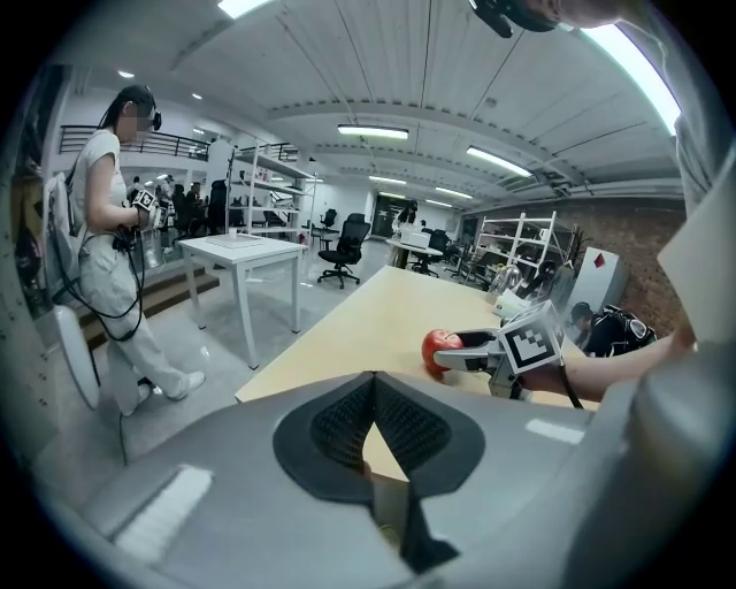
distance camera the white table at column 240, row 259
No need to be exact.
Looking through the camera, the white table at column 240, row 259 is about 73 cm away.
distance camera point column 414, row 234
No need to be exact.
Looking through the camera, point column 414, row 234 is about 262 cm away.
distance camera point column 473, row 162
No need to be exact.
Looking through the camera, point column 473, row 162 is about 304 cm away.
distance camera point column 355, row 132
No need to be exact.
Looking through the camera, point column 355, row 132 is about 229 cm away.
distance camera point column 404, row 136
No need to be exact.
Looking through the camera, point column 404, row 136 is about 217 cm away.
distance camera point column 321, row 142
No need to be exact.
Looking through the camera, point column 321, row 142 is about 347 cm away.
